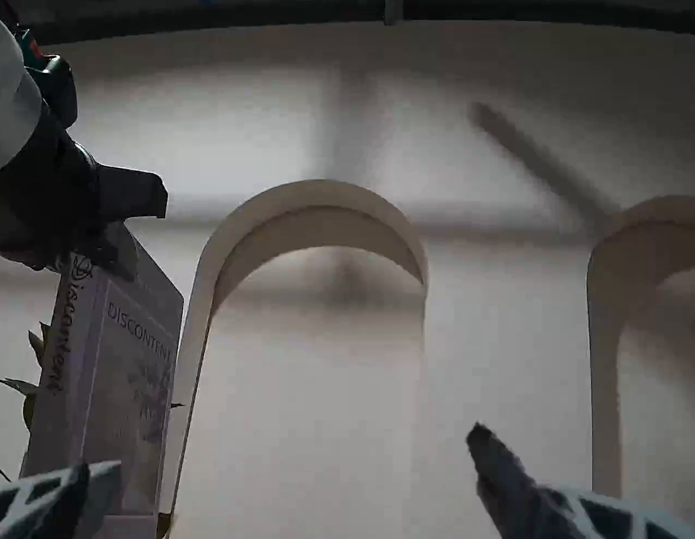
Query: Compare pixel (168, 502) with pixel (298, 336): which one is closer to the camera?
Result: pixel (168, 502)
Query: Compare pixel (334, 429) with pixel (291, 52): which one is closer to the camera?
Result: pixel (334, 429)
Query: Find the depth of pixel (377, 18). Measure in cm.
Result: 229 cm
